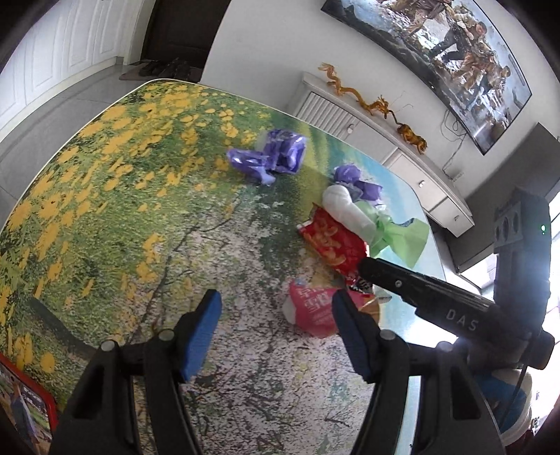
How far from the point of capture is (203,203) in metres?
0.17

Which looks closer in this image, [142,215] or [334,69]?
[142,215]

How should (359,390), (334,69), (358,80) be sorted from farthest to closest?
(358,80), (334,69), (359,390)

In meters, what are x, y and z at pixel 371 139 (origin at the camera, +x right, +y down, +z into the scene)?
(0.508, -0.519, 0.996)

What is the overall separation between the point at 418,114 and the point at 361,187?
1.36 meters

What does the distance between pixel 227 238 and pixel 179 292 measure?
0.06m

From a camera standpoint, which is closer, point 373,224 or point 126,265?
point 126,265

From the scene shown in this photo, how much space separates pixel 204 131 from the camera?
221 millimetres

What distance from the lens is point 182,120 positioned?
21.7 centimetres

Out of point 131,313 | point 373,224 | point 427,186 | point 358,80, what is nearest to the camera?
point 131,313

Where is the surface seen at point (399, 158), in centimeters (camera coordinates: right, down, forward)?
(72.0, -45.5, 105.2)

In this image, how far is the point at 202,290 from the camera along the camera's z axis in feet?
0.44

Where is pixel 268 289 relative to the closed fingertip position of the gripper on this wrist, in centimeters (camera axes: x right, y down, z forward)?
(-0.6, 0.5, 2.3)

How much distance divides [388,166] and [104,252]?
1343mm

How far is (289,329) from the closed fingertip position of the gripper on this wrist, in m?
0.04

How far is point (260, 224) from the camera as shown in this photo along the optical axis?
0.596 ft

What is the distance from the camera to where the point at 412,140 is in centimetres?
107.1

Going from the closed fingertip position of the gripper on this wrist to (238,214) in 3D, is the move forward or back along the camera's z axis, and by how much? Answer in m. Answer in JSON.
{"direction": "forward", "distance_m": 0.048}

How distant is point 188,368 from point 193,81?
65.96 inches

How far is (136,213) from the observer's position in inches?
5.48

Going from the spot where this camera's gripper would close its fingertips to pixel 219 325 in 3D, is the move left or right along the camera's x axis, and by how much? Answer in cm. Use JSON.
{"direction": "left", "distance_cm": 3.6}

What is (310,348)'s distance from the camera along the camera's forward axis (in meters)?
0.14

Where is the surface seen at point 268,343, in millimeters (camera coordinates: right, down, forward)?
(-5, 73, 132)

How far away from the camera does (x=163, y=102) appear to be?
0.737ft

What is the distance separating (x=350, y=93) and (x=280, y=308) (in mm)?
1267

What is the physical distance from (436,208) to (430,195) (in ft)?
0.51

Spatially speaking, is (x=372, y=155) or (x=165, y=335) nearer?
(x=165, y=335)
